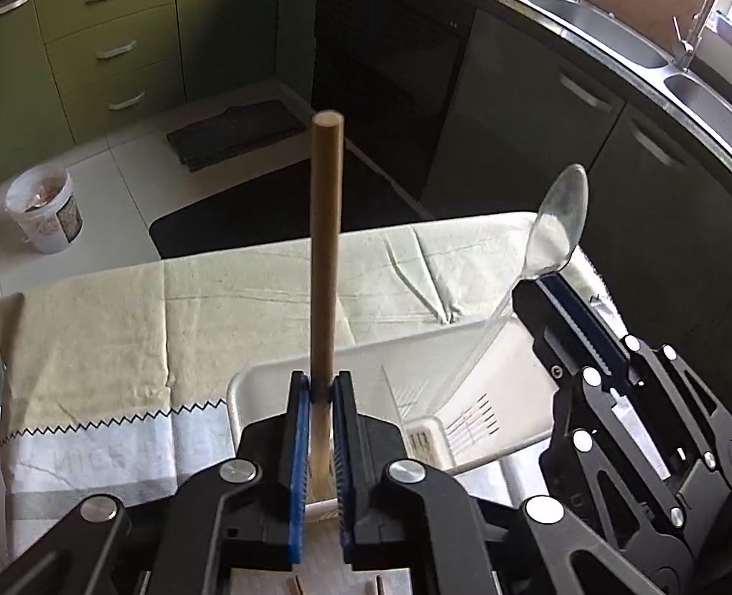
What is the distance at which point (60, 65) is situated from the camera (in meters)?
1.034

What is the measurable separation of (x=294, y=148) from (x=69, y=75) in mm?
870

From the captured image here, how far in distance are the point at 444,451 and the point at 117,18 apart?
1.511 m

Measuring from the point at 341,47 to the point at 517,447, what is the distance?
1385mm

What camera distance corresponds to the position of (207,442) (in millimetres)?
300

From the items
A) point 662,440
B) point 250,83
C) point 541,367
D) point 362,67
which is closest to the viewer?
point 662,440

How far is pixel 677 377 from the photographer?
0.519 feet

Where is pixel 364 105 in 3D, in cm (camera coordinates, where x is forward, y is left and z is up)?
(133.7, -0.4, 61.7)

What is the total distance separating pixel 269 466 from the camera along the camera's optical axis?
8.4 centimetres

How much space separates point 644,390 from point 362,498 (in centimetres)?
14.5

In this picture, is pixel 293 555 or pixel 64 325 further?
pixel 64 325

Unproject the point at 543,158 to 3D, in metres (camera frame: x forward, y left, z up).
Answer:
(0.910, -0.408, 0.307)

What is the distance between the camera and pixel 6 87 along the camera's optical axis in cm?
94.0

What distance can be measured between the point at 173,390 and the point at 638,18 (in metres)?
1.384

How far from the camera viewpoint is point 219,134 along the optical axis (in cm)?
153.1

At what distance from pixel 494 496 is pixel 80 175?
5.442 ft

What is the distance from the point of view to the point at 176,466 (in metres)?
0.285

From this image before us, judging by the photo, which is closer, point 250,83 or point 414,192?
point 414,192

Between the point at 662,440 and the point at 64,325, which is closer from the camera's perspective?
the point at 662,440

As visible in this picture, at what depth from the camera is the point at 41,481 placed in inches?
9.86

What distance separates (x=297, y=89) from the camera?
1.613m

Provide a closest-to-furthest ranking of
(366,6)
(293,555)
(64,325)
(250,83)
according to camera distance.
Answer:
(293,555)
(64,325)
(366,6)
(250,83)

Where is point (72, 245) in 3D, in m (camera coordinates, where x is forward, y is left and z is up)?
(1.180, 0.930, 0.161)
